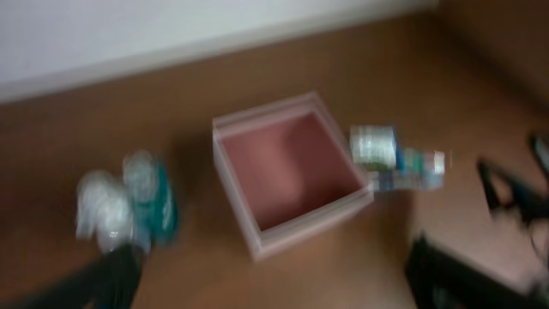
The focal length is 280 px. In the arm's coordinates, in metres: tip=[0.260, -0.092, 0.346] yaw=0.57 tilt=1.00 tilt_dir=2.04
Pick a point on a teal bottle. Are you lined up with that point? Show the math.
Teal bottle: at (156, 202)
Spot straight below the gripper: (237, 304)
Error right in the picture ≈ -0.112 m
Error up in the picture ≈ 0.105 m
Picture right, in the arm's axes = (cos(yaw), sin(yaw)) = (cos(0.57), sin(0.57)) = (0.842, 0.540)
Picture up, in the arm's axes = (-sin(yaw), cos(yaw)) = (-0.540, 0.842)
Move = error right × picture right + error up × picture up = -0.112 × (0.842, 0.540) + 0.105 × (-0.540, 0.842) = (-0.151, 0.028) m
Goal = tip + move = (0.260, -0.092) + (-0.151, 0.028) = (0.109, -0.064) m
Distance to move = √((-0.151)² + 0.028²) = 0.154 m
Lined up (within 0.02 m)? 0.154 ≥ 0.02, so no
